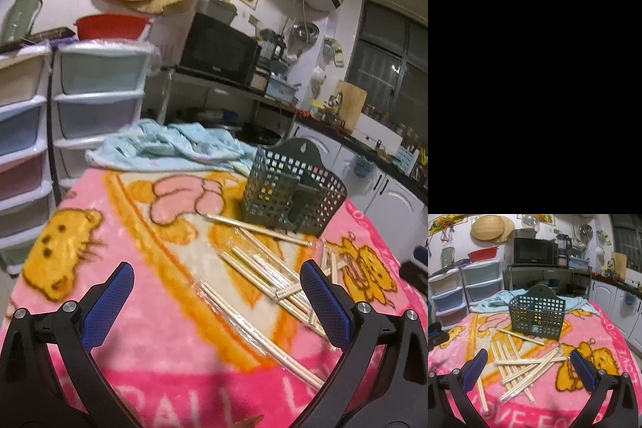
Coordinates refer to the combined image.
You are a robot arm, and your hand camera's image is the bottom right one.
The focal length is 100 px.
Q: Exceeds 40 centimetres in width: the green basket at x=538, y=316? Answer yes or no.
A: no
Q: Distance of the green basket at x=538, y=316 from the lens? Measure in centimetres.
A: 30.6 centimetres from the camera.
